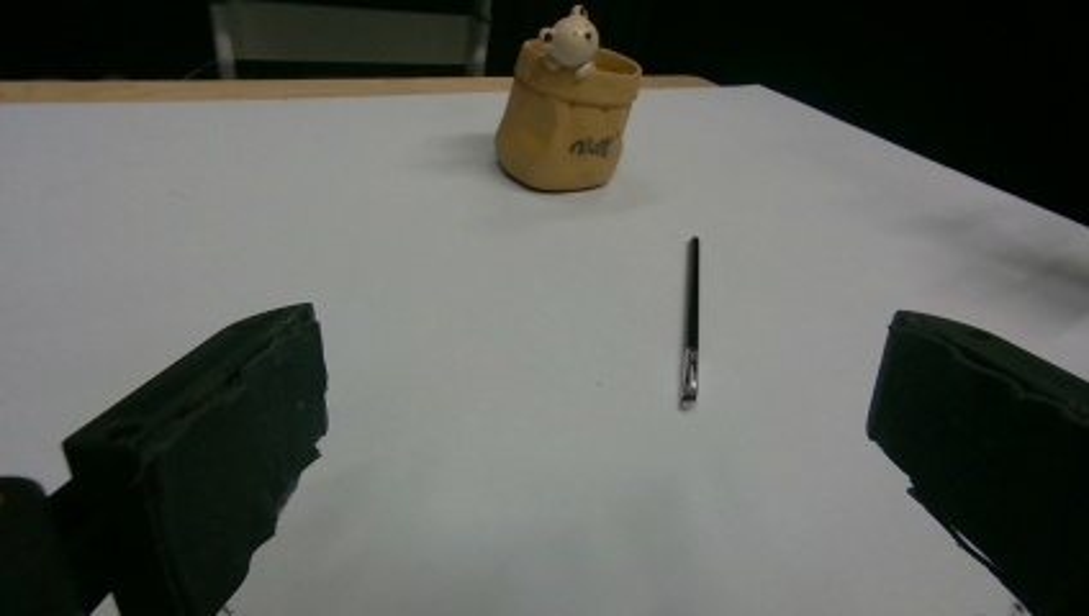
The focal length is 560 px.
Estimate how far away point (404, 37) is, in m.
1.689
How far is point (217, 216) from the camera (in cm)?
26.5
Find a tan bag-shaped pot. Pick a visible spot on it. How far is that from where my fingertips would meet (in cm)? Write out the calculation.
Where the fingertips would meet: pixel (591, 345), depth: about 11.4 cm
Tan bag-shaped pot: pixel (566, 116), depth: about 33.0 cm
Forward = object depth - fingertip depth = 33.0 - 11.4 = 21.6 cm
Right of the fingertips: about 0.3 cm
Down from the fingertips: about -12.1 cm
Straight-line distance = sqrt(forward^2 + right^2 + down^2) = sqrt(21.6^2 + 0.3^2 + (-12.1)^2) = 24.8 cm
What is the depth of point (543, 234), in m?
0.314
